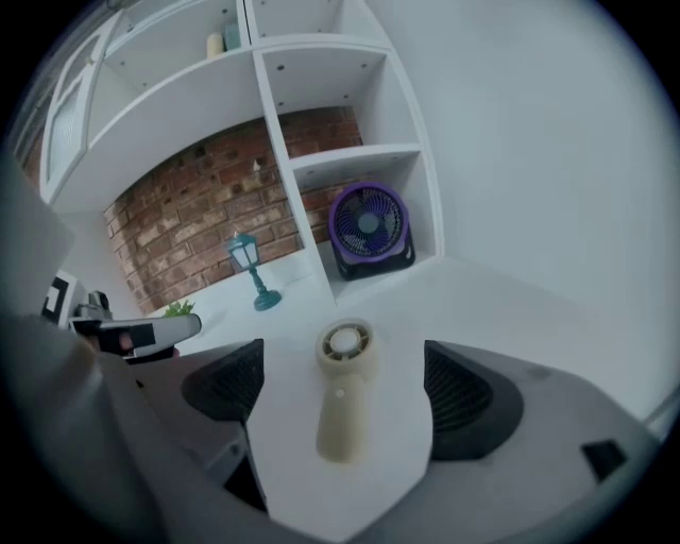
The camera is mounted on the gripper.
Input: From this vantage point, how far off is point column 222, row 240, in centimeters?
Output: Looks like 47.1 cm.
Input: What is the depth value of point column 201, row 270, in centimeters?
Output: That's 46.8 cm.
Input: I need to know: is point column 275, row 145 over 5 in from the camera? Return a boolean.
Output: true
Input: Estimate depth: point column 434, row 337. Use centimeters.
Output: I'd say 18.0 cm.
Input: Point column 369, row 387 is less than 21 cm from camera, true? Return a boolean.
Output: true
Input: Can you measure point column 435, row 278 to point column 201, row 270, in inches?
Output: About 28.0 in, straight-line.
